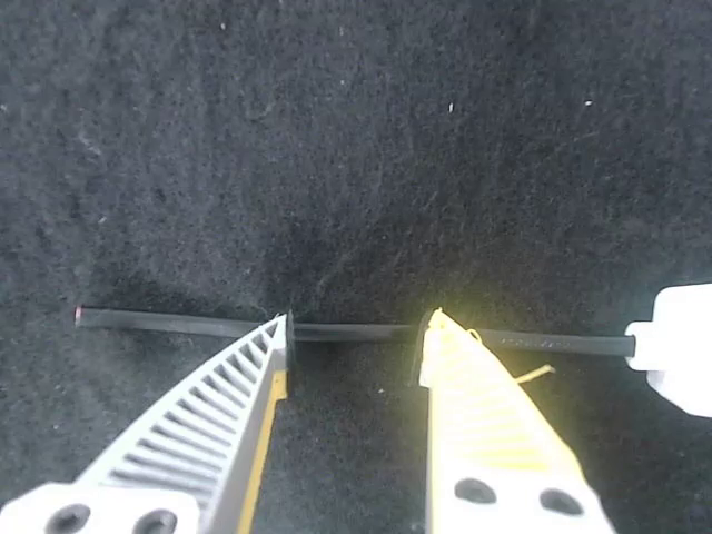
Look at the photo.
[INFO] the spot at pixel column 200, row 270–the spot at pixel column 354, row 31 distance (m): 0.065
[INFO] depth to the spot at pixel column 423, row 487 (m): 0.129
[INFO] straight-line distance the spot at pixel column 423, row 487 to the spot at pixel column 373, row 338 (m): 0.041
